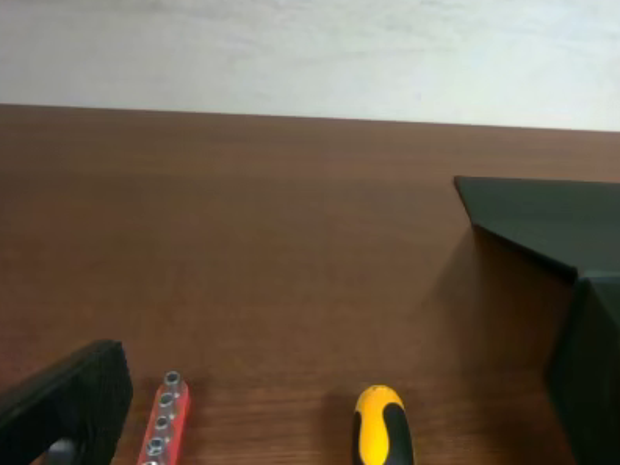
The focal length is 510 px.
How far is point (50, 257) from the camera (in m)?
0.364
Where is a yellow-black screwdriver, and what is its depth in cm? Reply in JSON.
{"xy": [382, 439], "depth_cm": 23.4}
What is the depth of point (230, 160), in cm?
51.6
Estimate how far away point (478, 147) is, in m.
0.601
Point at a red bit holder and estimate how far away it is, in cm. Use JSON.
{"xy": [168, 420], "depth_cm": 24.9}
